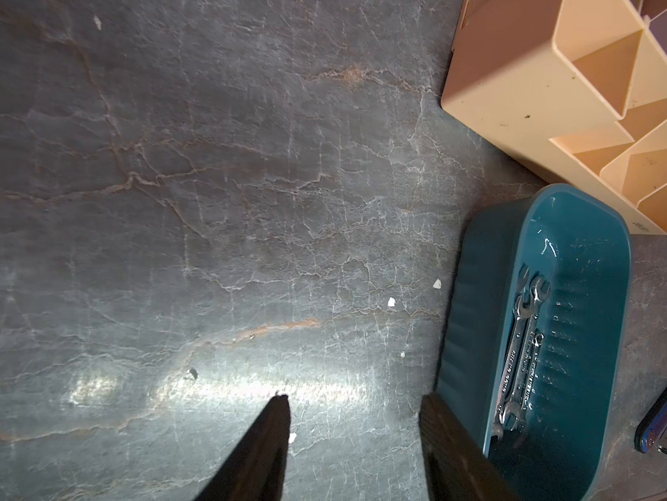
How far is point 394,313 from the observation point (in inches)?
8.88

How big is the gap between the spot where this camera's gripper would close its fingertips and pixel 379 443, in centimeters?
16.7

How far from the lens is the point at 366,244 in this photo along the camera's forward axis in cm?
21.3

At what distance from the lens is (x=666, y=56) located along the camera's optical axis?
0.18 meters

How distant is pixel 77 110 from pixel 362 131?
161 millimetres

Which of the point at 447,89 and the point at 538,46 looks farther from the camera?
the point at 447,89

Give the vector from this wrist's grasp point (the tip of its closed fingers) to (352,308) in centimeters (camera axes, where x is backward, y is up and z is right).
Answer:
(-11.6, 0.9, 0.7)

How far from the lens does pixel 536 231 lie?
27.6 cm

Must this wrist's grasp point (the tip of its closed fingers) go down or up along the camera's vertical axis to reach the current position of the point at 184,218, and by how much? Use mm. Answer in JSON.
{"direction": "up", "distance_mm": 67}

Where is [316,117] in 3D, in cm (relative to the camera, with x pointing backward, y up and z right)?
(-19.4, 8.6, -1.1)

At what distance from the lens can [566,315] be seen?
0.28 metres

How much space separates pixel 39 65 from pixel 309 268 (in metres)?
0.17

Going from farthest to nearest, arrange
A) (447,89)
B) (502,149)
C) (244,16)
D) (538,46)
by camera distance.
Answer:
(502,149) > (447,89) > (244,16) > (538,46)

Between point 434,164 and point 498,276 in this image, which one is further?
point 434,164

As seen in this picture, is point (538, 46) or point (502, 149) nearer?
point (538, 46)

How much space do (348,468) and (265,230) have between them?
182 mm

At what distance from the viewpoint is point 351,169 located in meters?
0.21

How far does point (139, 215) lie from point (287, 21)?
0.475 feet

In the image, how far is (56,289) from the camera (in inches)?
6.03

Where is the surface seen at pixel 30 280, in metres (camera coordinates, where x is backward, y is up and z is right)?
(-0.150, -0.014, -0.147)

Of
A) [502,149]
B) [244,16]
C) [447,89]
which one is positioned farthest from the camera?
[502,149]

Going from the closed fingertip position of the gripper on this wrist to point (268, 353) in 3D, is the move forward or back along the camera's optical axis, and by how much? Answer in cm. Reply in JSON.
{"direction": "forward", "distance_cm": 9.7}

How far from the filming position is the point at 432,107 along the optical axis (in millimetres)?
227

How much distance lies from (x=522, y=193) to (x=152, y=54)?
1.041ft

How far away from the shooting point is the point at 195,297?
0.574 ft

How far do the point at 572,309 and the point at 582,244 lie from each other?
0.07 m

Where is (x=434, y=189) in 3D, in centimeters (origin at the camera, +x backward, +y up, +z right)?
(-23.3, 4.8, 8.7)
